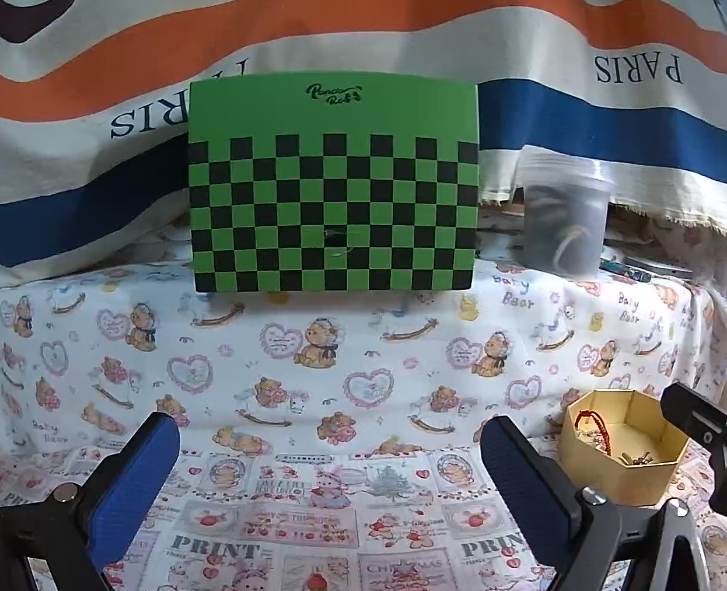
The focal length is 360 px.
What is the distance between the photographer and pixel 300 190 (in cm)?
19.4

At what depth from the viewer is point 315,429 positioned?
0.849 ft

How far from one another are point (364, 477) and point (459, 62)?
363 mm

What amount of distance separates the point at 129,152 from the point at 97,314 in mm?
127

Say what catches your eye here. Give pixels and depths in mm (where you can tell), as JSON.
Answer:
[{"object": "printed cloth", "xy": [329, 536], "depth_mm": 182}, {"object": "translucent plastic tub", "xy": [566, 215], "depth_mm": 265}, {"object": "gold octagonal tray", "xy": [621, 483]}, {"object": "green checkered box", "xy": [334, 186], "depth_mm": 195}]

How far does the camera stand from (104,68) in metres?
0.188

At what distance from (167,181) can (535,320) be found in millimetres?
331

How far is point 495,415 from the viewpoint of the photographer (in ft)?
0.901

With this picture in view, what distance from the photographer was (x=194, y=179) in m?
0.183

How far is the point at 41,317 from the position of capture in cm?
20.7

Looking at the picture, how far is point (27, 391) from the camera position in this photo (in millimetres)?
212

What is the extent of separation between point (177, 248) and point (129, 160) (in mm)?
111

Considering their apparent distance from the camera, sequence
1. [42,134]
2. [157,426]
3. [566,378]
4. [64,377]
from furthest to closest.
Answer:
[566,378] > [64,377] > [42,134] > [157,426]

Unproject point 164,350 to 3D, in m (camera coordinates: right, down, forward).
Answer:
(-0.144, 0.040, 0.230)

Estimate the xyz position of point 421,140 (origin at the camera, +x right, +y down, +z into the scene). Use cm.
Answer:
(3.5, -9.0, 19.3)

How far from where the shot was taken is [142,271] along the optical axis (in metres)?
0.256

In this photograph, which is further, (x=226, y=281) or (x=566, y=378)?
(x=566, y=378)

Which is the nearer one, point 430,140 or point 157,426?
point 157,426
